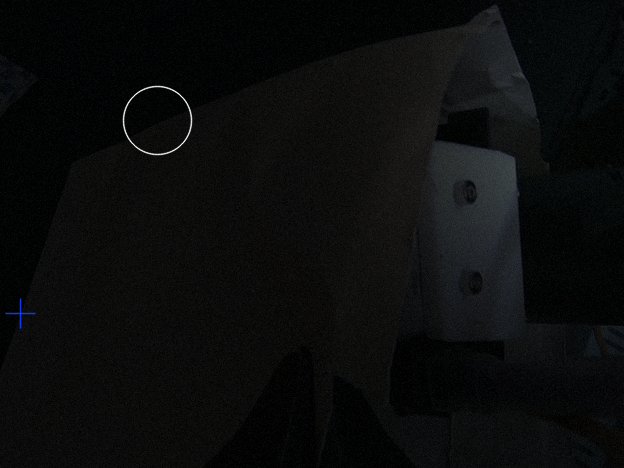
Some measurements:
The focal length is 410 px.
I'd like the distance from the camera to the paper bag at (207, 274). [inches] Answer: 6.6 inches
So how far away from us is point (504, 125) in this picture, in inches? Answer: 5.7 inches
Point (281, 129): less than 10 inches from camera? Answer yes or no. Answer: yes
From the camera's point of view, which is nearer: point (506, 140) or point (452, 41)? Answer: point (452, 41)
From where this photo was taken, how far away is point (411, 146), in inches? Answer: 3.6 inches
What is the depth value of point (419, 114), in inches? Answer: 3.8 inches
